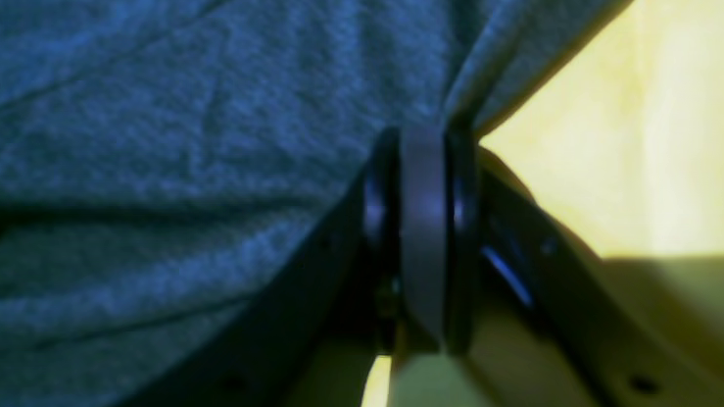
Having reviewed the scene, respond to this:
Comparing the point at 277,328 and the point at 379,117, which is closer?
the point at 277,328

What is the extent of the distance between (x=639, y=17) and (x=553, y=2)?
19 millimetres

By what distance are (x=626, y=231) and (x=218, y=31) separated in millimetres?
107

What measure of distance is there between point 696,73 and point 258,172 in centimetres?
9.8

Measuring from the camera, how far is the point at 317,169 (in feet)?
0.407

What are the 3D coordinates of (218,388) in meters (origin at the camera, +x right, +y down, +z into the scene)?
(-0.015, 0.019, 0.060)

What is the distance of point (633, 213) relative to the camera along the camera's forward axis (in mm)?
104

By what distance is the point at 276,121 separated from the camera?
0.128 m

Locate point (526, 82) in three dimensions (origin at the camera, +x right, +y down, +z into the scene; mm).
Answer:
(35, -25, 109)

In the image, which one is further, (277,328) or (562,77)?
(562,77)

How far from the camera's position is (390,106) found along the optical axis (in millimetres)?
119

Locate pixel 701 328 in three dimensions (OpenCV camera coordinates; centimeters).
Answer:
(6.7, 2.5, 9.9)

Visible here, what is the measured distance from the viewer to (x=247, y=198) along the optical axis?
0.128 metres

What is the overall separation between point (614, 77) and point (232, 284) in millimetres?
97

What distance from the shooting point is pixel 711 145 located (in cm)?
10.0

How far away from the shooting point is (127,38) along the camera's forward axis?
0.145 meters

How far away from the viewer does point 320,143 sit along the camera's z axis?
0.124 meters

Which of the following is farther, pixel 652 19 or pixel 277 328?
pixel 652 19

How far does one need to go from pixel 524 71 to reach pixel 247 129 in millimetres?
65

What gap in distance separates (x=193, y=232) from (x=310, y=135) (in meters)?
0.038

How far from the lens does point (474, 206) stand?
8.8 centimetres
